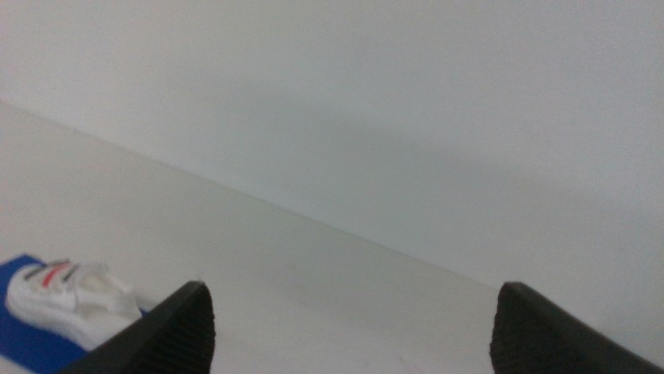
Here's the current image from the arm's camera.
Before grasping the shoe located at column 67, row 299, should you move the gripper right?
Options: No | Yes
No
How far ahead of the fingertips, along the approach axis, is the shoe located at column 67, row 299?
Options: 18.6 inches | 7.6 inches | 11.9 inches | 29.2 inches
7.6 inches
